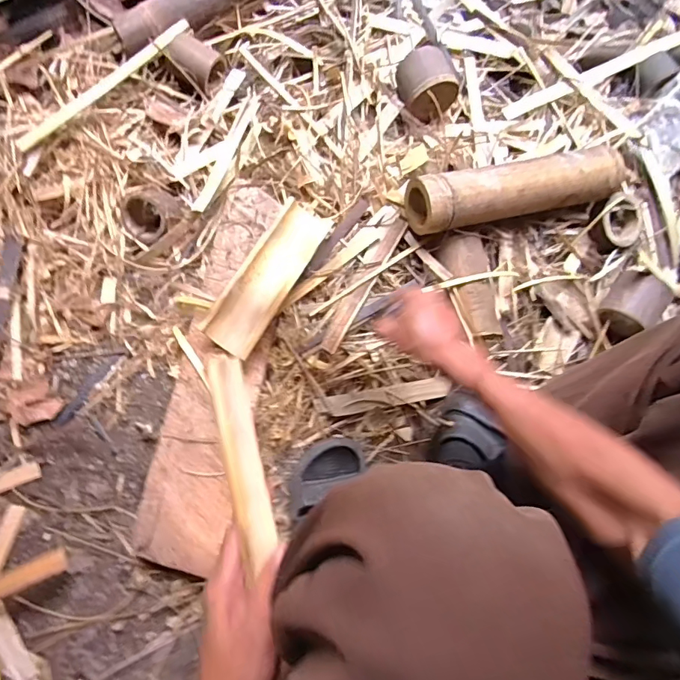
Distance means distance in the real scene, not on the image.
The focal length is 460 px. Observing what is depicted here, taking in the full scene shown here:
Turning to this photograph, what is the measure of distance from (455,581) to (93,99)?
915 mm

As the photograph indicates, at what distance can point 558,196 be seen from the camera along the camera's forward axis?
0.692 m

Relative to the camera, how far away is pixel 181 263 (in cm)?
71.6

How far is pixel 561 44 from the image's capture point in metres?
0.806

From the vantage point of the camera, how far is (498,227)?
727 millimetres

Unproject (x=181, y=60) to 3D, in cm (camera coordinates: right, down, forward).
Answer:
(-26.4, -46.5, 75.6)

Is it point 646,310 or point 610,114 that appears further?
point 610,114

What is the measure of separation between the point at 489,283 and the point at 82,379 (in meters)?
0.625

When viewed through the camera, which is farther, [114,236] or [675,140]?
[675,140]

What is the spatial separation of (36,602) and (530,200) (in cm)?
88.6

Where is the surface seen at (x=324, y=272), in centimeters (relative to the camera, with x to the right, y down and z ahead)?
(-2.4, -9.8, 67.1)

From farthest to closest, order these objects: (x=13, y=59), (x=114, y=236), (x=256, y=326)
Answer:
1. (x=13, y=59)
2. (x=114, y=236)
3. (x=256, y=326)

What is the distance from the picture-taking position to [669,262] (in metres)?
0.771

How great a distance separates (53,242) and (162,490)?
1.447 feet

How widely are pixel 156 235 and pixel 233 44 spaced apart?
38.6 centimetres

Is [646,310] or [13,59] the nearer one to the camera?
[646,310]

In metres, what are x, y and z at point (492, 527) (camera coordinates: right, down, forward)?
(0.054, 0.067, 0.167)

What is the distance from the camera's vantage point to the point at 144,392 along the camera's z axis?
680mm

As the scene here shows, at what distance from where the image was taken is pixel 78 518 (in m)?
0.639

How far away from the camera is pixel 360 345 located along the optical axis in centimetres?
68.5

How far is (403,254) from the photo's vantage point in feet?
2.279

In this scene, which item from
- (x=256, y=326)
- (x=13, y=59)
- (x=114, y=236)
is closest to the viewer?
(x=256, y=326)

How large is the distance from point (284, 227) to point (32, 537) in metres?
0.558
